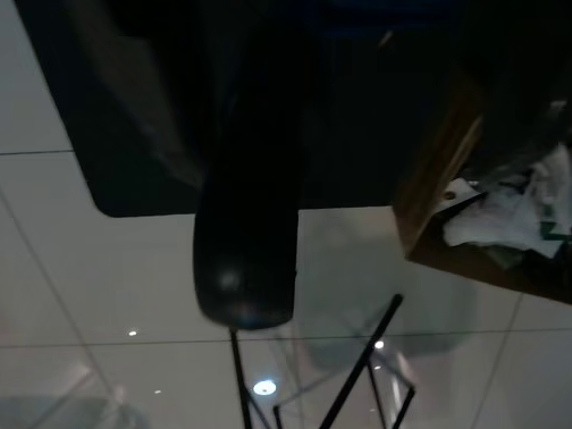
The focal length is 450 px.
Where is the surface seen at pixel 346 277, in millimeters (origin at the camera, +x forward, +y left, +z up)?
(954, -131, -137)

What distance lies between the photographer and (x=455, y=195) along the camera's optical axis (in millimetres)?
721

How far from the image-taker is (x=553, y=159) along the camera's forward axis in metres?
0.652

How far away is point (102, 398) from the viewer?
123.2cm

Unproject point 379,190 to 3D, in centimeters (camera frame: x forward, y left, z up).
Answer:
(82.4, -17.2, 4.3)

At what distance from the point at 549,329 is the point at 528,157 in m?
1.125

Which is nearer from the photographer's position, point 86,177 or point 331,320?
point 86,177

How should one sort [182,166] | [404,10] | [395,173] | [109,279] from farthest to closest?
[109,279], [395,173], [404,10], [182,166]

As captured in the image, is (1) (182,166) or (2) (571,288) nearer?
(1) (182,166)

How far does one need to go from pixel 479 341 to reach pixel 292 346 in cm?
45.3

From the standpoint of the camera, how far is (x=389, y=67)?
2.272 ft

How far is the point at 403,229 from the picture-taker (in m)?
0.735

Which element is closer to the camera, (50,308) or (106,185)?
(106,185)

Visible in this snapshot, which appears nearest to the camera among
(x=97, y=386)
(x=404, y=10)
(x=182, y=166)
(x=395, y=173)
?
(x=182, y=166)

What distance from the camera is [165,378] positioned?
3.846 feet

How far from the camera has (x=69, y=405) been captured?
125.3 centimetres

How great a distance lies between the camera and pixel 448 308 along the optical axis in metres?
0.985

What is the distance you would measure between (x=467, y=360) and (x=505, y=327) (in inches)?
5.42

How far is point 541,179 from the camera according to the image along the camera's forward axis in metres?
0.669

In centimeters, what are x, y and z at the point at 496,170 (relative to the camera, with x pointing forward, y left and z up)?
(9.8, -4.7, 1.0)

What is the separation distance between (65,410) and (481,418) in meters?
1.194

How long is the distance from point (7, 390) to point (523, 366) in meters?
1.376
